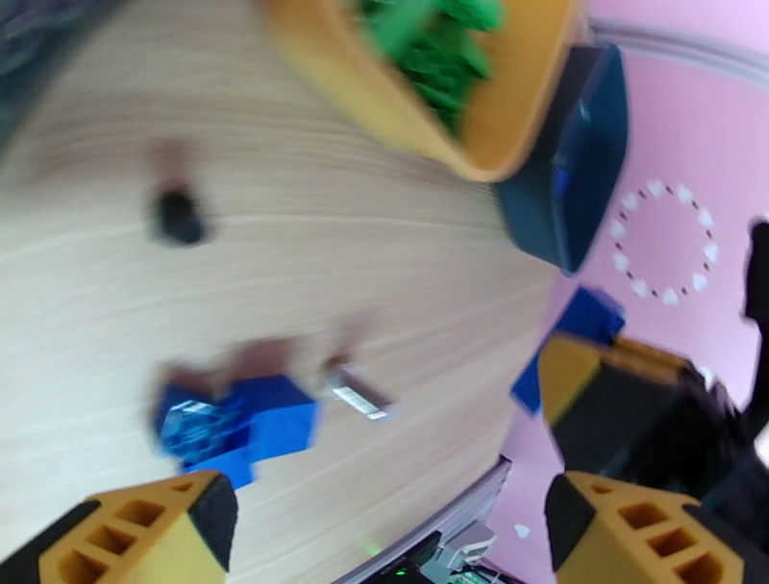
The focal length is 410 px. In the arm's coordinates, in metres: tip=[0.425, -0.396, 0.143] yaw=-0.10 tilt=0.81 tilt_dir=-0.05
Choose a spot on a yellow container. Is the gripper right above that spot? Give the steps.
Yellow container: pixel (318, 35)
Going straight down, the gripper lands at: (188, 322)
Offset right in the image ≈ 0.044 m
Offset up in the image ≈ 0.117 m
Image right, in the arm's axes = (cos(yaw), sin(yaw)) = (cos(-0.10), sin(-0.10)) = (0.995, -0.100)
Image up, in the arm's axes = (-sin(yaw), cos(yaw)) = (0.100, 0.995)
Move = offset right × image right + offset up × image up = 0.044 × (0.995, -0.100) + 0.117 × (0.100, 0.995) = (0.055, 0.112) m
Goal = tip + move = (0.425, -0.396) + (0.055, 0.112) = (0.480, -0.284) m
Distance to move = √(0.055² + 0.112²) = 0.125 m
Lined up (within 0.02 m)? 0.125 ≥ 0.02, so no
